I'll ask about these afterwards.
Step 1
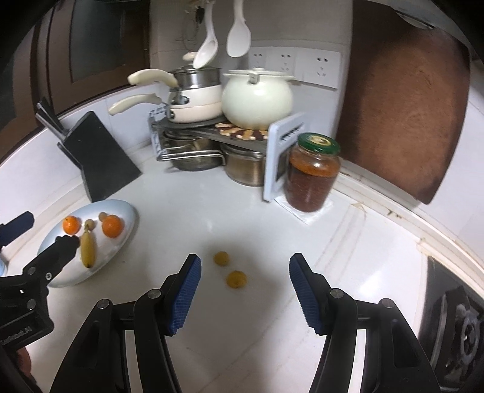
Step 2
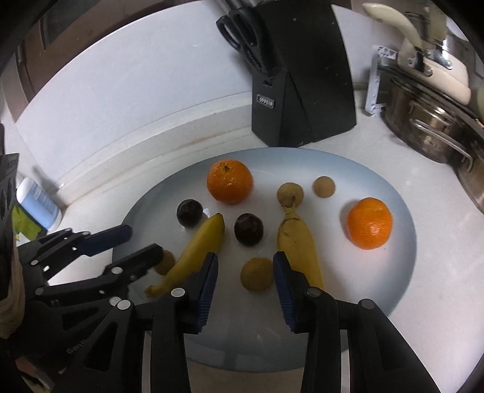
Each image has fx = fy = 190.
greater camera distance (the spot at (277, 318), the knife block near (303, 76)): knife block near (303, 76)
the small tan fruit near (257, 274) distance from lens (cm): 14
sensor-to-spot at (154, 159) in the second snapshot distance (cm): 30
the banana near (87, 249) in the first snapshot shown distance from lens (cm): 25
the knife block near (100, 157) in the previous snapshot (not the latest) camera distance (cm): 34
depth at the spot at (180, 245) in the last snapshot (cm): 18
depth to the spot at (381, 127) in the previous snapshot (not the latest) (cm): 27
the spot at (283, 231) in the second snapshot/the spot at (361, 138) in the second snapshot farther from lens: spot at (361, 138) in the second snapshot
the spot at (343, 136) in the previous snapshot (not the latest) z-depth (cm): 34
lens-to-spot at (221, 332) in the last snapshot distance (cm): 12
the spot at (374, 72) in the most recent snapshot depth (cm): 21
